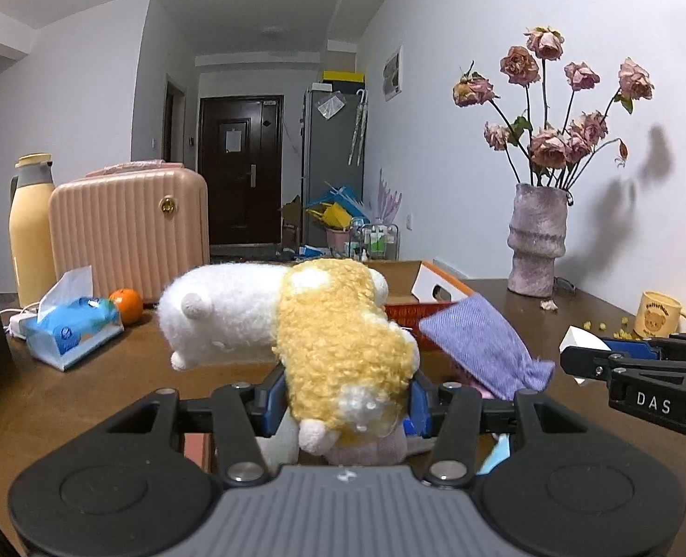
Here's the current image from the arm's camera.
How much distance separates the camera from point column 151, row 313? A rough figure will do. ~538 mm
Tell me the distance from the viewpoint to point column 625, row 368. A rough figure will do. ~142 mm
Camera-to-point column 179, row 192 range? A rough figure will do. ~511 mm
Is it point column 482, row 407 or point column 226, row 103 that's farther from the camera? point column 226, row 103
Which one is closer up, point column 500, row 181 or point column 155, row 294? point column 155, row 294
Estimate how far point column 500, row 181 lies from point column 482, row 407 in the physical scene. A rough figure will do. ~1241 mm
